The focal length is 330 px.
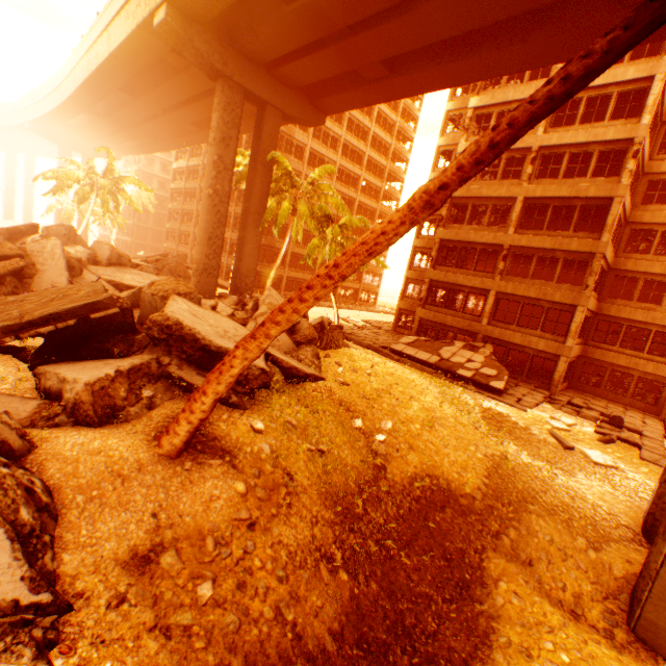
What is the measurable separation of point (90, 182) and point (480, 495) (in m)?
40.2

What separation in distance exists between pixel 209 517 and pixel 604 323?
36.2 metres

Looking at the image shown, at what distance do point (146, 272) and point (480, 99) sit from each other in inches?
1018

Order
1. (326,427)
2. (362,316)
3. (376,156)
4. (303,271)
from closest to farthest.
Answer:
(326,427) < (362,316) < (303,271) < (376,156)

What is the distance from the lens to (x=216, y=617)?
171 inches

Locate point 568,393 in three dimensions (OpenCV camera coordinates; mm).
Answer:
(15284, 3948, 21594)

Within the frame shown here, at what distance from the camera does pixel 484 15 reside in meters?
13.4

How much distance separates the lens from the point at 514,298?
21453mm

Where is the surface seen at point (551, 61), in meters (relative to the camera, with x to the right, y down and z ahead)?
(9.91, -12.33, 15.14)

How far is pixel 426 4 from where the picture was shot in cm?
1366

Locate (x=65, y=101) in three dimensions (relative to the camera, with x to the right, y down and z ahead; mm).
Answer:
(-27385, -23662, 34031)

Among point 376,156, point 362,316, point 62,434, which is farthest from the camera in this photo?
point 376,156

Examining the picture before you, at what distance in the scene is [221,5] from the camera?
16000 mm

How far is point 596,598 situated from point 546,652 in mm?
2802

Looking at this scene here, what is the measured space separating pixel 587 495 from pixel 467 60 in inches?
761

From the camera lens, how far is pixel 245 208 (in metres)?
23.1

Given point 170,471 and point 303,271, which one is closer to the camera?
point 170,471

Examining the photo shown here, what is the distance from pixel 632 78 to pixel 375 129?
3248cm

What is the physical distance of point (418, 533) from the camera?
8.01 meters

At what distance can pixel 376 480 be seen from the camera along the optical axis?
8289 mm

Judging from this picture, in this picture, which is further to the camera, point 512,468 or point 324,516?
point 512,468

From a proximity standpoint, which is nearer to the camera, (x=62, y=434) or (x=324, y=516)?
(x=62, y=434)

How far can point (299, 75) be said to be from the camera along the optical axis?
20.5 m
